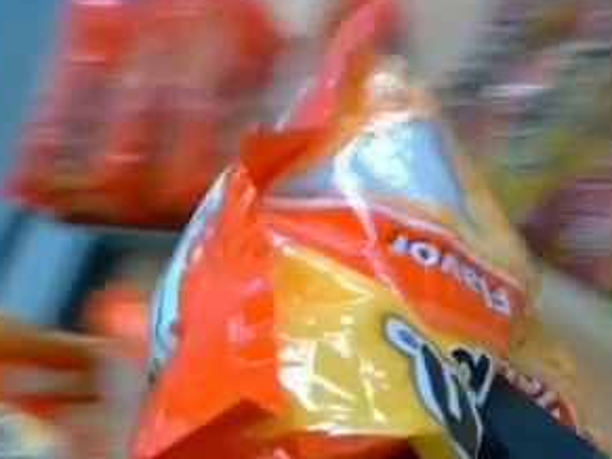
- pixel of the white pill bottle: not in this picture
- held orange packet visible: yes
